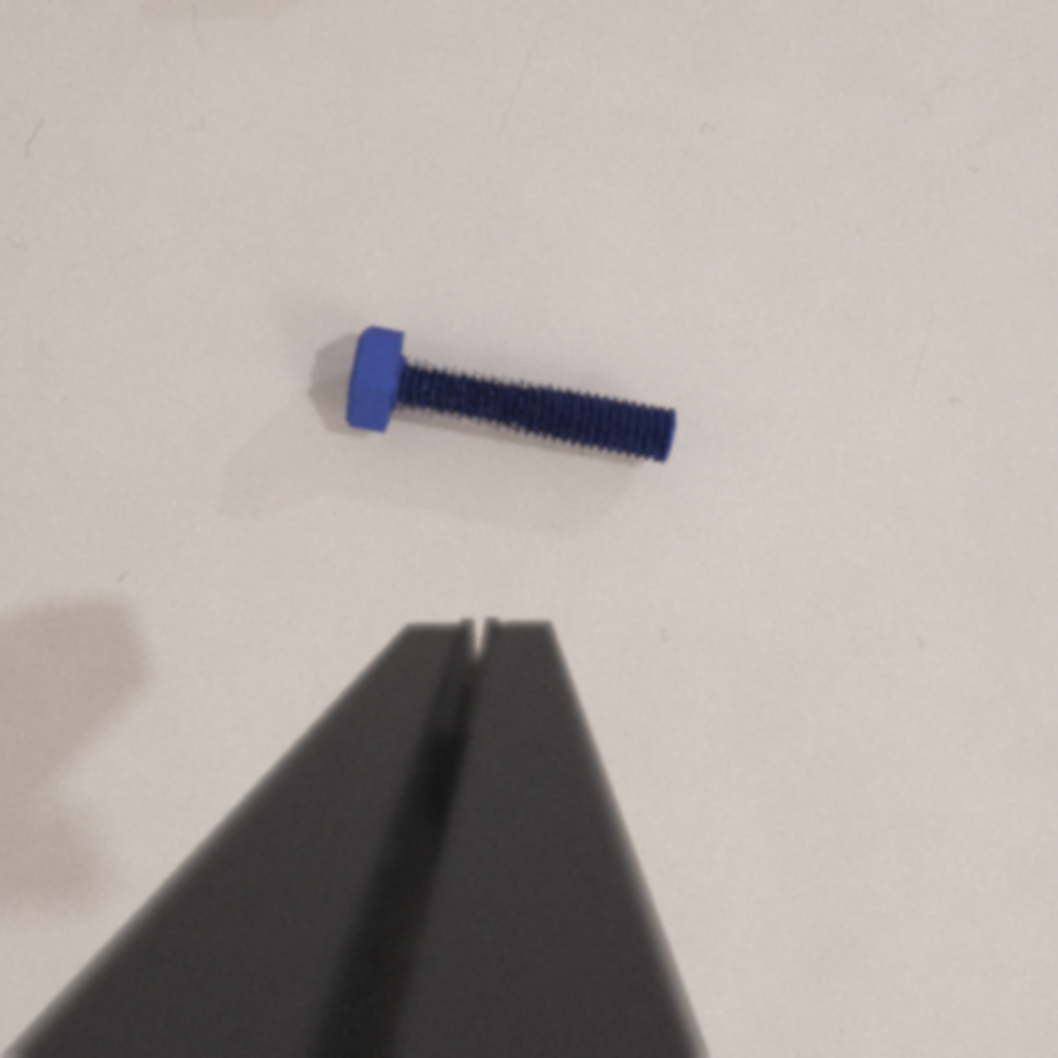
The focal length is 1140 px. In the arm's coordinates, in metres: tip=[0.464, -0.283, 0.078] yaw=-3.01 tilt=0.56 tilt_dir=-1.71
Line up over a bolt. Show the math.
Bolt: at (499, 402)
Going straight down, the gripper lands at: (437, 722)
Offset right in the picture ≈ 0.012 m
Offset up in the picture ≈ 0.061 m
Picture right, in the arm's axes = (cos(yaw), sin(yaw)) = (cos(-3.01), sin(-3.01)) = (-0.991, -0.131)
Picture up, in the arm's axes = (-sin(yaw), cos(yaw)) = (0.131, -0.991)
Move = offset right × picture right + offset up × picture up = 0.012 × (-0.991, -0.131) + 0.061 × (0.131, -0.991) = (-0.004, -0.062) m
New position = tip + move = (0.464, -0.283) + (-0.004, -0.062) = (0.460, -0.345) m
Length of the move = √((-0.004)² + (-0.062)²) = 0.062 m
Lined up to begin with (within 0.02 m)? 0.062 ≥ 0.02, so no
